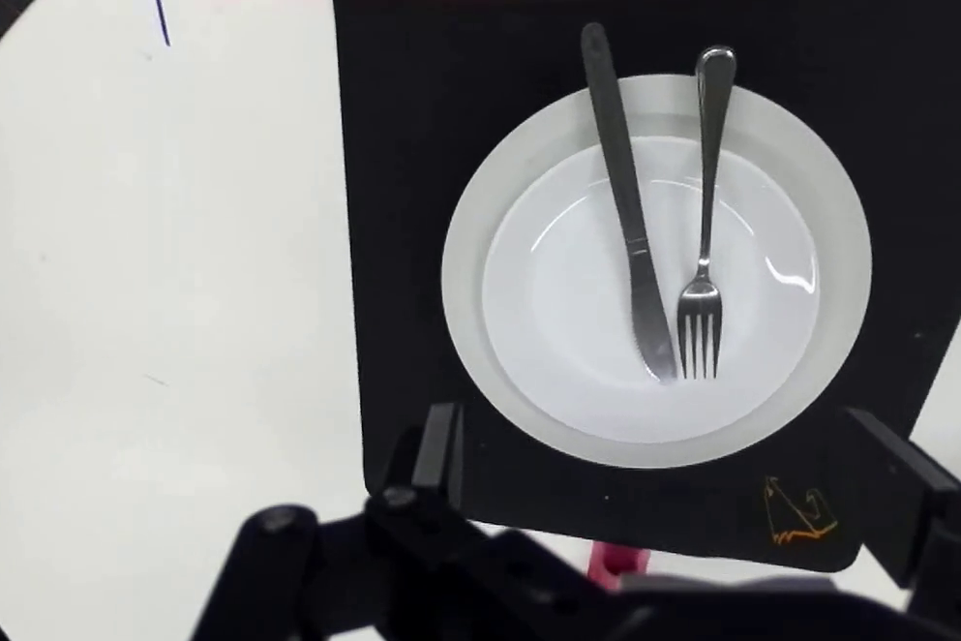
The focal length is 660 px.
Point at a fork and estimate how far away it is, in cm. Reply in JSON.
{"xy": [698, 316], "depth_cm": 39.2}
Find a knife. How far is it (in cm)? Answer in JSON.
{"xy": [650, 327], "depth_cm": 39.6}
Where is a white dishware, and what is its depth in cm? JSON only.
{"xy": [788, 163], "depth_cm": 34.4}
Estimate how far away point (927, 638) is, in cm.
7.7
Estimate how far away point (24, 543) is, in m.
0.609
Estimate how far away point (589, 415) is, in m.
0.427
